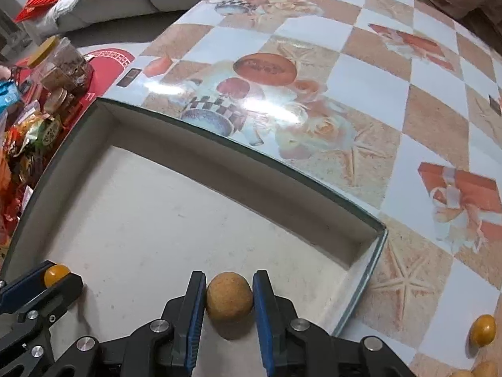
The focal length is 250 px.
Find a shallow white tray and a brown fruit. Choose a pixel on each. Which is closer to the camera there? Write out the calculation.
Shallow white tray: at (144, 199), depth ≈ 15.7 cm
Brown fruit: at (230, 298), depth ≈ 10.6 cm
Comparison: 10.6 < 15.7
Closer to the camera: brown fruit
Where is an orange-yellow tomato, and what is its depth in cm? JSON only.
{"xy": [54, 273], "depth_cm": 13.3}
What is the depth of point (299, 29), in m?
0.179
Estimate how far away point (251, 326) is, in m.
0.123
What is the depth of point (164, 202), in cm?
15.3
